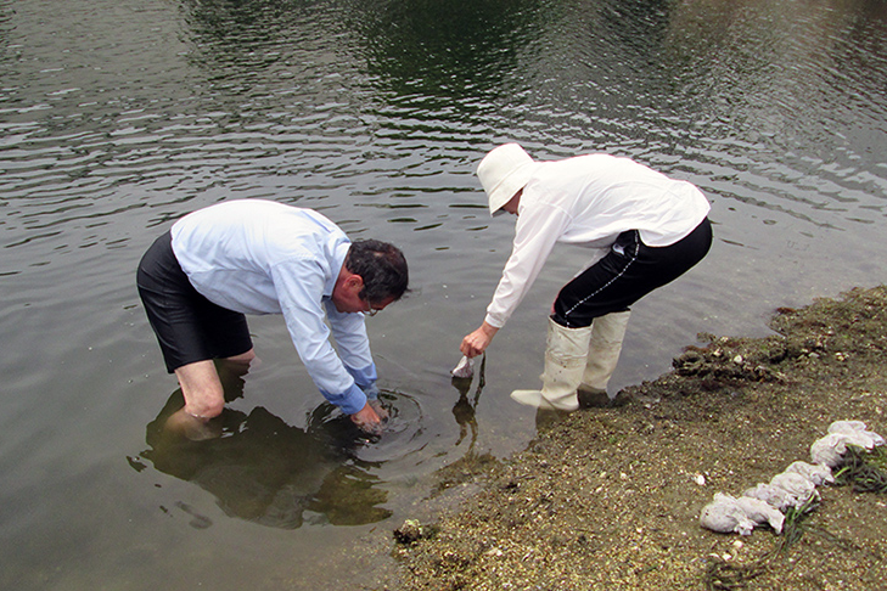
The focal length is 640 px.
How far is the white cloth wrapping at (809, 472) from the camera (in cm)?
340.8
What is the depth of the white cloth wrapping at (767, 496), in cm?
323.0
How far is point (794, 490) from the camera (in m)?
3.240
